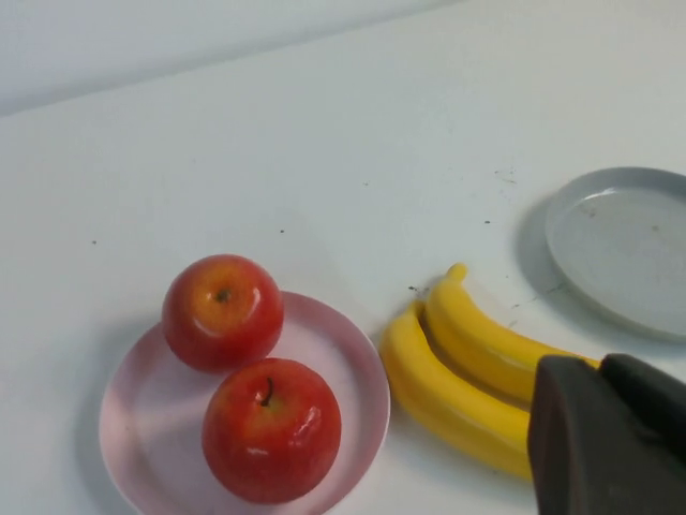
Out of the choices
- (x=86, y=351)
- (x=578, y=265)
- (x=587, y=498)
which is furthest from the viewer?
(x=578, y=265)

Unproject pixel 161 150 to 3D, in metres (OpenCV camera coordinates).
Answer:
(-0.168, -0.114, 0.616)

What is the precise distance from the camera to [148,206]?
0.564 meters

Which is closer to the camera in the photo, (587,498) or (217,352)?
(587,498)

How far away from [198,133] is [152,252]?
162 mm

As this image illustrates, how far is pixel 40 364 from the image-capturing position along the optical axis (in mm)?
456

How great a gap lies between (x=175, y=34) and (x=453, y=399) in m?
0.522

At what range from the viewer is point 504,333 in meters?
0.436

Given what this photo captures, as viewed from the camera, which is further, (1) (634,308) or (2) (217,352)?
(1) (634,308)

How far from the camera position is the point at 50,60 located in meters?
0.666

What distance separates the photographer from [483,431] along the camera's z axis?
1.270 feet

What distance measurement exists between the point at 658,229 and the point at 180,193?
0.417 metres

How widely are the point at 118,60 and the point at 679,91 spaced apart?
0.609 meters

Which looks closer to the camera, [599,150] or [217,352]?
[217,352]

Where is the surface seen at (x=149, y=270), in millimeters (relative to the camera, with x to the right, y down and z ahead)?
(-150, -1, 515)

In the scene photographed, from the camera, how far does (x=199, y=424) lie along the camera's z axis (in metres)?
0.424

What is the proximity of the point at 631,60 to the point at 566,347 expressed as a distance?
1.460 ft

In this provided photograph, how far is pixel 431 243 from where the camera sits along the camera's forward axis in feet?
1.802

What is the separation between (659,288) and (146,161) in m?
0.456

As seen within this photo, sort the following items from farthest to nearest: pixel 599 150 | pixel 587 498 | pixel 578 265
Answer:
pixel 599 150
pixel 578 265
pixel 587 498

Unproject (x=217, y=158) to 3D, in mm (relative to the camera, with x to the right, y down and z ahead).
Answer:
(-115, -107, 612)

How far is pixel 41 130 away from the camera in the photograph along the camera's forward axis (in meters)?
0.628

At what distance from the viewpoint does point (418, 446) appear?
421mm
